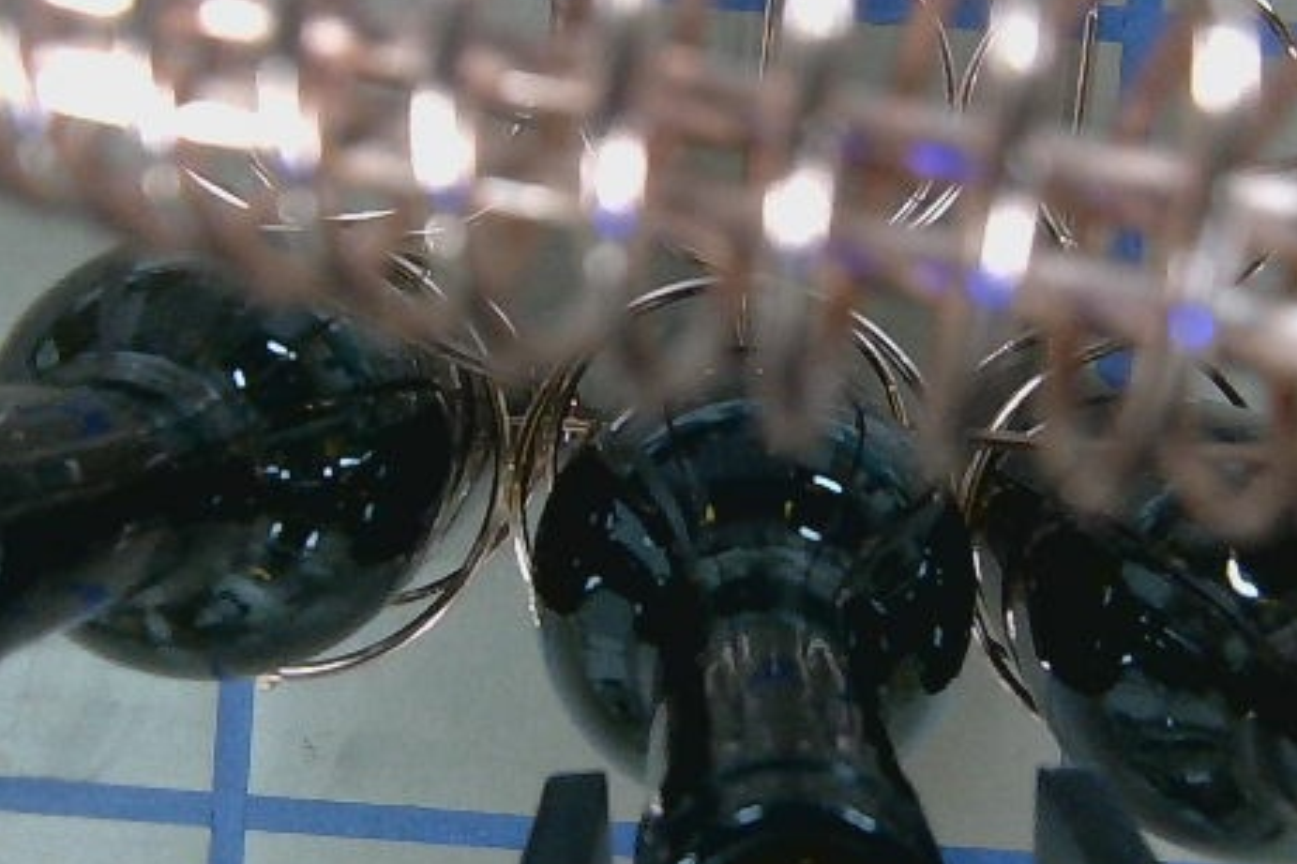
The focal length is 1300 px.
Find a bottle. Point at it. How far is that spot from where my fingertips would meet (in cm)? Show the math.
Where the fingertips would meet: pixel (822, 841), depth ≈ 16.0 cm
Bottle: pixel (189, 474), depth ≈ 15.7 cm
Forward = object depth - fingertip depth = 15.7 - 16.0 = -0.3 cm
Right of the fingertips ≈ -7.6 cm
Down from the fingertips ≈ -4.5 cm
Distance = √(forward² + right² + down²) = √((-0.3)² + (-7.6)² + (-4.5)²) = 8.8 cm
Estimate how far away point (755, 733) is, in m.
0.134
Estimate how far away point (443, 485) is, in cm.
21.1
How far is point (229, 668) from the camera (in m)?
0.199
